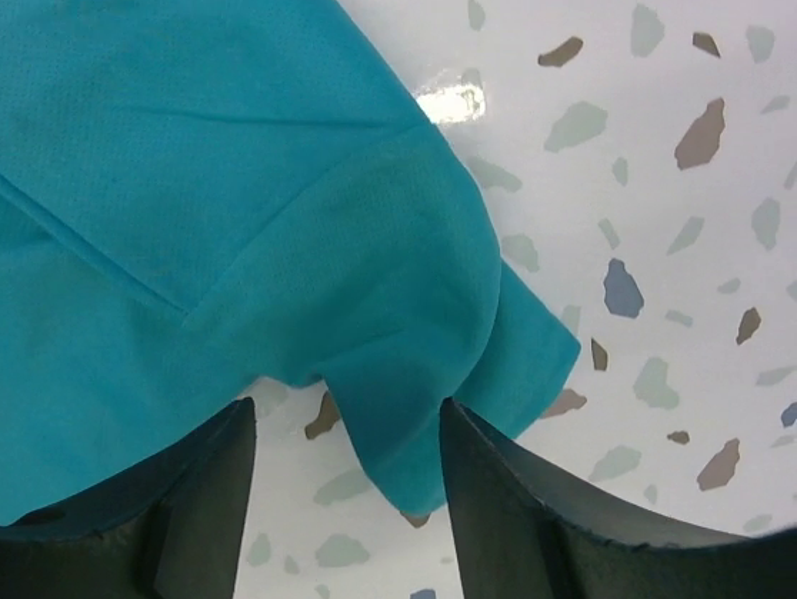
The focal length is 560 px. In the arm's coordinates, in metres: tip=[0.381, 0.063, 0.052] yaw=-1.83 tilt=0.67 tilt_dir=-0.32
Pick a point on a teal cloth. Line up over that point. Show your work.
Teal cloth: pixel (157, 202)
Where the gripper would land: (343, 393)
Gap right in the picture ≈ -0.051 m
Gap up in the picture ≈ 0.056 m
Picture right, in the arm's axes = (cos(yaw), sin(yaw)) = (cos(-1.83), sin(-1.83)) = (-0.256, -0.967)
Picture up, in the arm's axes = (-sin(yaw), cos(yaw)) = (0.967, -0.256)
Move = gap right × picture right + gap up × picture up = -0.051 × (-0.256, -0.967) + 0.056 × (0.967, -0.256) = (0.067, 0.035) m
New position = tip + move = (0.381, 0.063) + (0.067, 0.035) = (0.448, 0.098) m
Distance to move = √(0.067² + 0.035²) = 0.076 m
Lined up before moving (within 0.02 m)? 0.076 ≥ 0.02, so no
